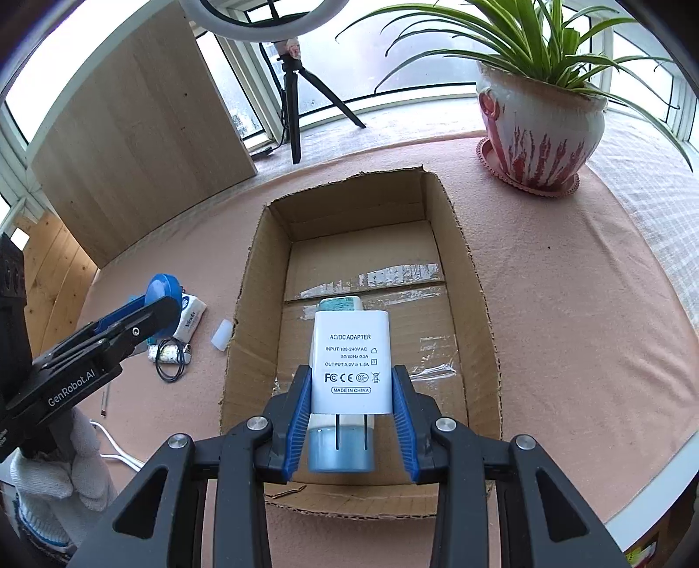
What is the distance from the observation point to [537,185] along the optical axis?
0.243 m

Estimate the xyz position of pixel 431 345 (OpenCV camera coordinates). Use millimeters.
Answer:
(64, 33, 206)

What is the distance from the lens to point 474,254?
0.784 ft

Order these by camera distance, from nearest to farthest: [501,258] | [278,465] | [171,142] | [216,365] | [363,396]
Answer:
[278,465] < [363,396] < [501,258] < [216,365] < [171,142]

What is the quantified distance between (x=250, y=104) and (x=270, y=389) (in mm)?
540

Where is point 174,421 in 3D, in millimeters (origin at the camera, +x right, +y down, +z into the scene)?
(-197, 131, 234)

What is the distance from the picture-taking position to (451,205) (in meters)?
0.190

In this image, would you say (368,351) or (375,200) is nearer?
(368,351)

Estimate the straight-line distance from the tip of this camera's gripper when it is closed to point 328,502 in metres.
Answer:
0.085

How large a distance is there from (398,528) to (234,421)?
5.66 inches

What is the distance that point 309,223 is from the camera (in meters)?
0.277

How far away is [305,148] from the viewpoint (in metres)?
0.429

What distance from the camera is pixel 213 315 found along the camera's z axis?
28.7 cm

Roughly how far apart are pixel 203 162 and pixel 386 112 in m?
0.363

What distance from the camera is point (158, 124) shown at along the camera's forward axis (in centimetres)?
30.5

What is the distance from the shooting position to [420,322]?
21.8cm

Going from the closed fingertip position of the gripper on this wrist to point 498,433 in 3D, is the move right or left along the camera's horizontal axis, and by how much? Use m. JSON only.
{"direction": "right", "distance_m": 0.076}

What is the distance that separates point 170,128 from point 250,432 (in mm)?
512

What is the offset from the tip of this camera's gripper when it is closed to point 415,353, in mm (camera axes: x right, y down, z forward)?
(50, 2, 77)

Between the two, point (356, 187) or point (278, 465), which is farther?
point (356, 187)

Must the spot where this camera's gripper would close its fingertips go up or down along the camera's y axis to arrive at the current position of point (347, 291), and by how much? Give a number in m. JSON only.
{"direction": "up", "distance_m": 0.048}

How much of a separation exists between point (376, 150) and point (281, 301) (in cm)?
27.3

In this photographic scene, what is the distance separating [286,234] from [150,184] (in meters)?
0.377

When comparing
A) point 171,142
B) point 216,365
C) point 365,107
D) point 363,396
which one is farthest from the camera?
point 365,107

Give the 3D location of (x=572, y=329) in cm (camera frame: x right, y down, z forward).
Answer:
(19.5, 2.3, 17.8)

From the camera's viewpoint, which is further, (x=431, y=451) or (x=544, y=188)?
(x=544, y=188)

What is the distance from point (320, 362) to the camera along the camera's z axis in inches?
4.35
